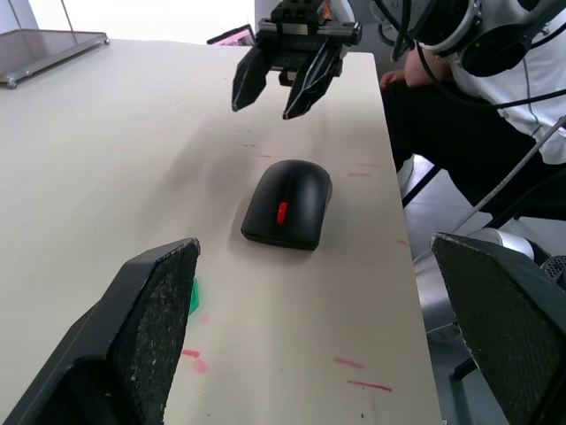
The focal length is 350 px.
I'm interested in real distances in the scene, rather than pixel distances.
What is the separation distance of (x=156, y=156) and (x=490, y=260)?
35.8 cm

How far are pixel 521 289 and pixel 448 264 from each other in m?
0.031

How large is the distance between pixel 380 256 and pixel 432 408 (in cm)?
11.0

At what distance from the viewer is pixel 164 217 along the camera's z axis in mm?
295

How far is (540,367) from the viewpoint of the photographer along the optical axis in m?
0.061

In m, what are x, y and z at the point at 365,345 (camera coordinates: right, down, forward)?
(0.047, 0.077, 0.200)

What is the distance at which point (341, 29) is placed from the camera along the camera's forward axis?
254mm

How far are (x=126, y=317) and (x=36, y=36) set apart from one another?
97.0cm

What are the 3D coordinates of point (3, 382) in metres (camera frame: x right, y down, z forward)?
(-0.149, 0.091, 0.182)

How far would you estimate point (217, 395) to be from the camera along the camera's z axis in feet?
0.578

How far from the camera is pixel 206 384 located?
0.593 ft

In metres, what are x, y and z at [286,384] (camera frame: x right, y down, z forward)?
(0.001, 0.091, 0.181)

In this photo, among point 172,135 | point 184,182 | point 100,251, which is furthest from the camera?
point 172,135

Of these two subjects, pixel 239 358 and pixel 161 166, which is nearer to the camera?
pixel 239 358

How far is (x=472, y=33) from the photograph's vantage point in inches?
11.75

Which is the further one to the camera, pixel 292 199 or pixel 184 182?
pixel 184 182

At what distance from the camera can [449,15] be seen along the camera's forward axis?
292 millimetres

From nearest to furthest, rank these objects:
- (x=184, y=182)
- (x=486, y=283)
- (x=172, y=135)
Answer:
(x=486, y=283)
(x=184, y=182)
(x=172, y=135)

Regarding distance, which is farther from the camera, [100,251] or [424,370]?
[100,251]

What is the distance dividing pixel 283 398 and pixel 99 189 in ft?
0.844

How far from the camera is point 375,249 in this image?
267mm

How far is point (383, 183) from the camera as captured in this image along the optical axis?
1.114 ft
